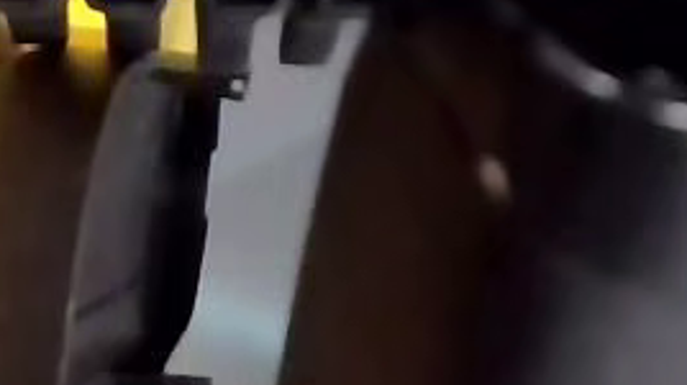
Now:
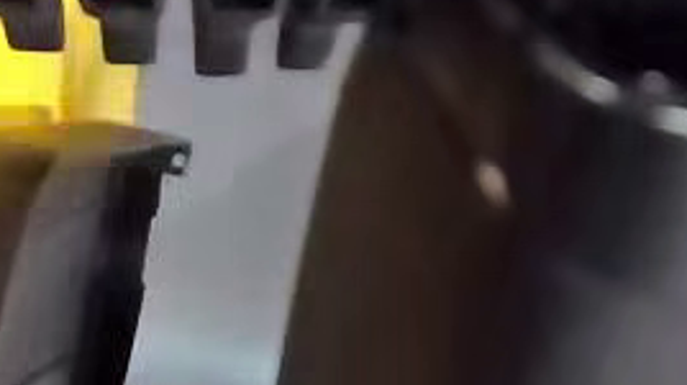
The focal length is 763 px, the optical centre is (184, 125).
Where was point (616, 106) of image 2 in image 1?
on the gripper
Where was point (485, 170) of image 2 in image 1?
on the gripper
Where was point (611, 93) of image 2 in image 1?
on the gripper
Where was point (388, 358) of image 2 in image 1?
on the gripper
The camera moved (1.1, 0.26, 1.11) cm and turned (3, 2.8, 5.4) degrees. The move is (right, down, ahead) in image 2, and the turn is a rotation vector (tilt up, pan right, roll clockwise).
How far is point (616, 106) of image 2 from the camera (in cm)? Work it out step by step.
In image 1: it moves with the camera, so can't triangulate
Depth ~ 4.5 cm
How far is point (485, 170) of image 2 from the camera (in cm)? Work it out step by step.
In image 1: it moves with the camera, so can't triangulate
Depth ~ 5.1 cm
